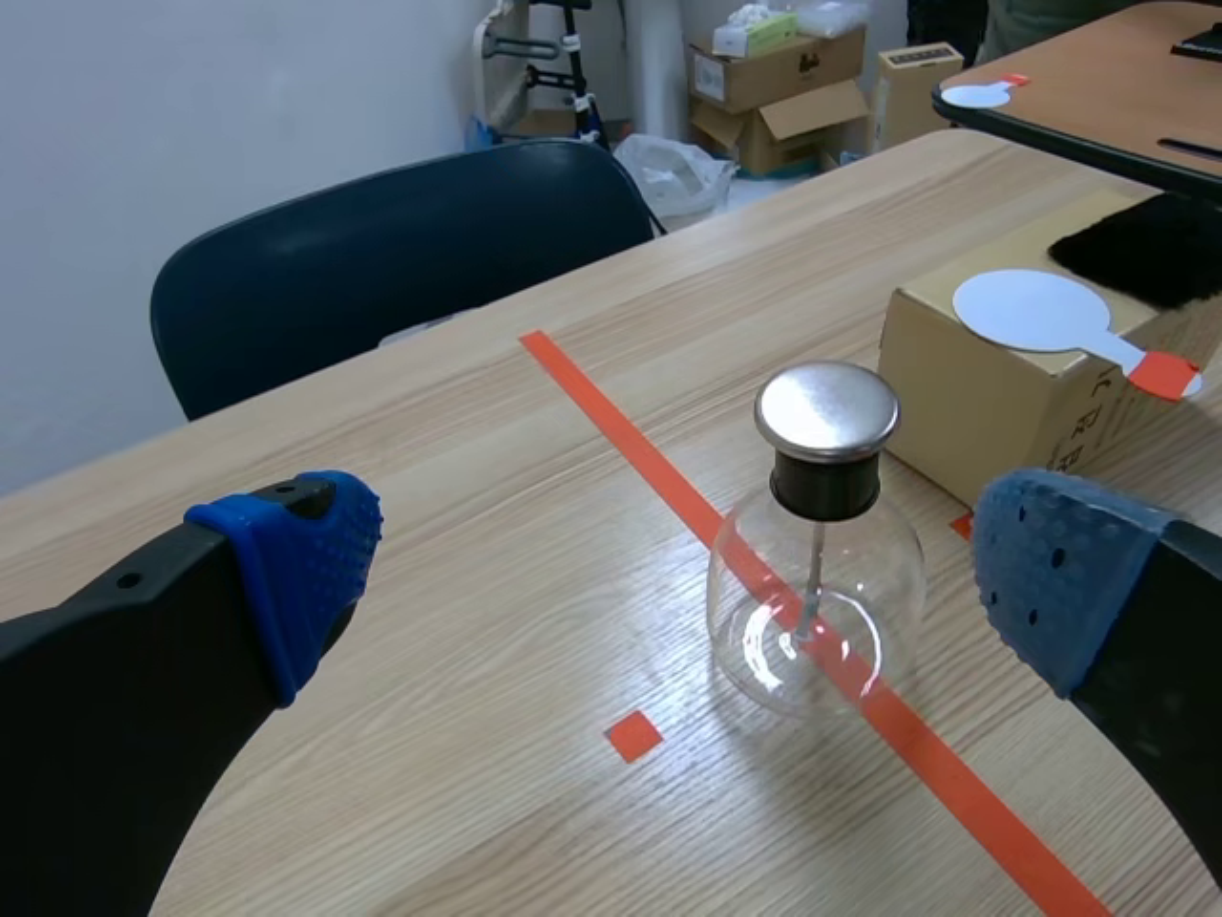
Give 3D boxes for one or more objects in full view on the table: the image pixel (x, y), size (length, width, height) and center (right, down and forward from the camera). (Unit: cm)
- clear glass bottle: [818, 585]; [8.2, 6.3, 15.3]; [8.2, 4.5, 30.1] cm

